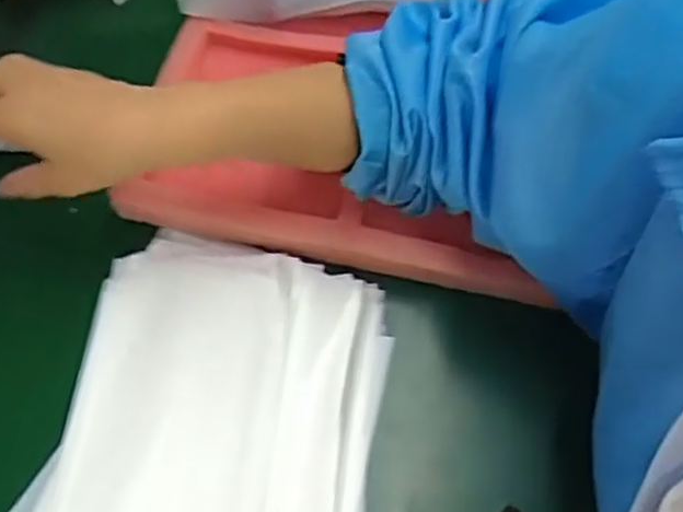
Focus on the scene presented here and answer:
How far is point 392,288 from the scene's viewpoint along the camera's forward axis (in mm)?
490

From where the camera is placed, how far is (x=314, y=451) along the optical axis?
0.43 m

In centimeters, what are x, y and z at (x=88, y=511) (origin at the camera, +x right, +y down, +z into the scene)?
(-14.0, 14.0, 40.3)

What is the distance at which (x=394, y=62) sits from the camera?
1.334 ft

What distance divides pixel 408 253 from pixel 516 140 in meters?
0.13

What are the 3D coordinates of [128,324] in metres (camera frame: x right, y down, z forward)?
(-0.136, 0.043, 0.459)

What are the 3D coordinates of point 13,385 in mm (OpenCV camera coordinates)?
(-275, 109, 600)

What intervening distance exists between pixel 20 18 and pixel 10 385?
12.68 inches

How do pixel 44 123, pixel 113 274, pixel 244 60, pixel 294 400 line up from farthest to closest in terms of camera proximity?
pixel 244 60
pixel 113 274
pixel 294 400
pixel 44 123

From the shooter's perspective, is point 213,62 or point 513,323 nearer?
point 513,323

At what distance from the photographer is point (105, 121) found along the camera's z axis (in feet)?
1.28

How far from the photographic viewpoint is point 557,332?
485 millimetres

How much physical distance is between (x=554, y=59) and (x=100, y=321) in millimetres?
317

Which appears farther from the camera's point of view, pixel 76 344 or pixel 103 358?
pixel 76 344

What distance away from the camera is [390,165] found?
0.43m

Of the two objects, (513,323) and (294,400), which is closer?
(294,400)

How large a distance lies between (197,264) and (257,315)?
0.06 m

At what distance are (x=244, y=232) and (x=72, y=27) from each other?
302mm

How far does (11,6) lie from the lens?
611mm

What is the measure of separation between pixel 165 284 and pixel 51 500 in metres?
0.14

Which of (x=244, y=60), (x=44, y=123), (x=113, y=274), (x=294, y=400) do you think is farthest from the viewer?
(x=244, y=60)

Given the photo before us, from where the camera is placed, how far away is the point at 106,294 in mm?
478

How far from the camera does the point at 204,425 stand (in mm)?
428
